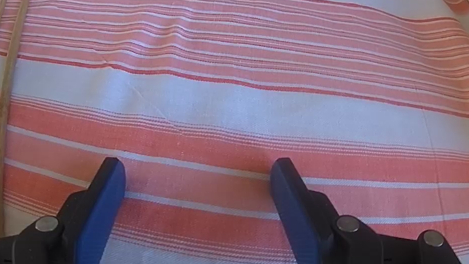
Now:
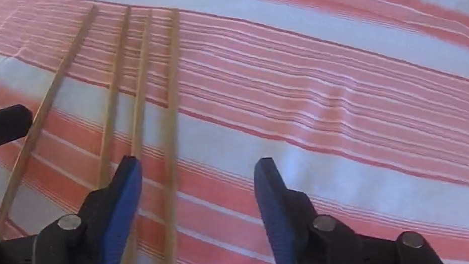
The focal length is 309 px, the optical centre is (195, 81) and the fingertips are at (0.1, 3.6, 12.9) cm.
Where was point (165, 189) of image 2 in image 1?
out of view
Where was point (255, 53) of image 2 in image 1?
[95, 1]
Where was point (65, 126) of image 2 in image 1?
out of view
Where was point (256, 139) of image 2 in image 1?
[85, 70]
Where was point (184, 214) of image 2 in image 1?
[13, 146]
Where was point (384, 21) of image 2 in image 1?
out of view
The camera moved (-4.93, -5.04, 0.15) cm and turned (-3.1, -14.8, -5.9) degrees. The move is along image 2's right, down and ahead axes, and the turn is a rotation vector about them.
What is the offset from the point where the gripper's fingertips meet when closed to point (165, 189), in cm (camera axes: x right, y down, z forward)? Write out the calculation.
In image 1: out of view, so can't triangulate
Depth by eye ≈ 15.5 cm
Right of the camera ≈ -1.6 cm
Down from the camera ≈ 5.7 cm
From the fingertips = (right, down, depth) - fingertips = (-1.6, 5.7, 15.5) - (0.1, 3.6, 12.9) = (-1.7, 2.1, 2.6) cm
Would closing now pinch that exact spot? no
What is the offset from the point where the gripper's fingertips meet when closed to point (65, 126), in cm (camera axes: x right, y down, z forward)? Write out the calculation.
In image 1: out of view, so can't triangulate
Depth by eye ≈ 18.7 cm
Right of the camera ≈ -8.5 cm
Down from the camera ≈ 2.9 cm
From the fingertips = (right, down, depth) - fingertips = (-8.5, 2.9, 18.7) - (0.1, 3.6, 12.9) = (-8.6, -0.7, 5.8) cm
Would closing now pinch that exact spot? no
